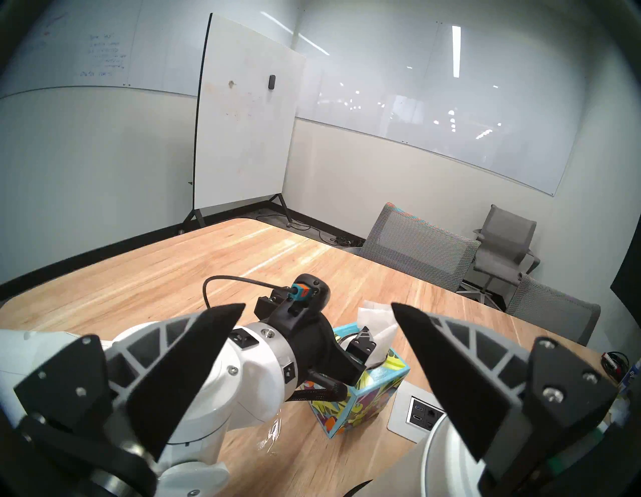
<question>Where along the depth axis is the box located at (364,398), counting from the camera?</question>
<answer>~1.0 ft</answer>
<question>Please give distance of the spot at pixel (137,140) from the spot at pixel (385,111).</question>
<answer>~7.0 ft</answer>
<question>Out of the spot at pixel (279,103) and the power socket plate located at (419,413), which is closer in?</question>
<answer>the power socket plate located at (419,413)</answer>
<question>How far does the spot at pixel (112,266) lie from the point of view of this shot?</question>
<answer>~1.9 ft</answer>
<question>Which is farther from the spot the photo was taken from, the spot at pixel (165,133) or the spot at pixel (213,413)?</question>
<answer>the spot at pixel (165,133)</answer>
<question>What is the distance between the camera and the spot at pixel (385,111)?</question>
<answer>~7.4 ft</answer>
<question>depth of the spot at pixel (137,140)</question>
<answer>~5.2 ft</answer>
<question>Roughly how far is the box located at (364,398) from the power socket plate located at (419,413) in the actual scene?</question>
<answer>~0.6 ft</answer>
